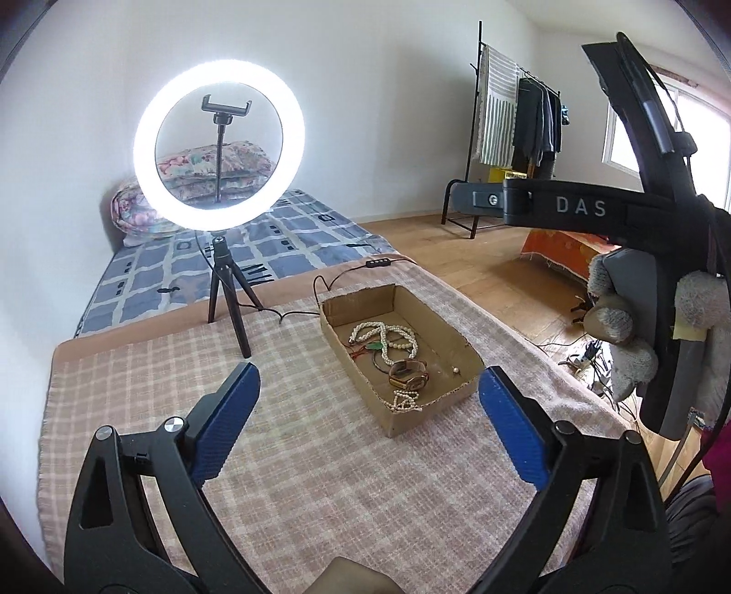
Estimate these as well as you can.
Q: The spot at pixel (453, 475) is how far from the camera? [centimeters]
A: 28.4 cm
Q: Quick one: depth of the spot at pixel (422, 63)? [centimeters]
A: 154.3 cm
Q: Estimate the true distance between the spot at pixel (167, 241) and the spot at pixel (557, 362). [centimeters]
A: 158.1 cm
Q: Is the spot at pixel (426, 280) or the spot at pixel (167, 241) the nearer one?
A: the spot at pixel (426, 280)
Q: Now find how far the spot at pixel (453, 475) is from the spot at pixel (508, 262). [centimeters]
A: 160.2 cm
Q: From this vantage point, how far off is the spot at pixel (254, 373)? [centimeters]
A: 10.6 cm
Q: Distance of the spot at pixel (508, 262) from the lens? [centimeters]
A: 162.1 cm
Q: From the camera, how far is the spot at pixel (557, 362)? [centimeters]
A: 87.9 cm
